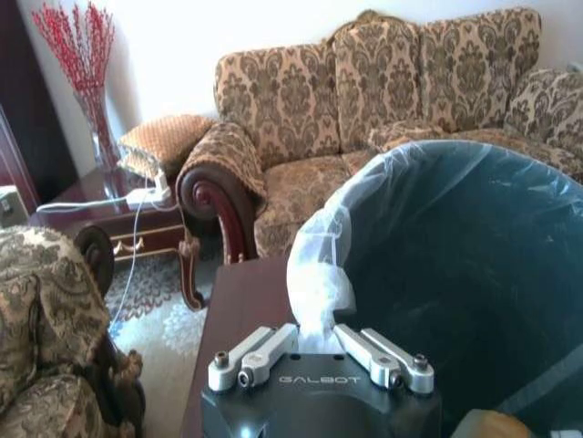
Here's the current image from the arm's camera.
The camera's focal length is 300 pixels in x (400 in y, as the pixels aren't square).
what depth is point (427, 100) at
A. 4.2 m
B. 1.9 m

B

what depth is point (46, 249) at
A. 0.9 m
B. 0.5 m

A

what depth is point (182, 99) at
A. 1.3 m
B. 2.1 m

B

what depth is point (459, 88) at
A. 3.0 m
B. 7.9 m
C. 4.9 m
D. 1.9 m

D

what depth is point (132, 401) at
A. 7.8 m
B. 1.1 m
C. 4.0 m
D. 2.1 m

B

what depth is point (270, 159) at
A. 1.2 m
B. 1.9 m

B

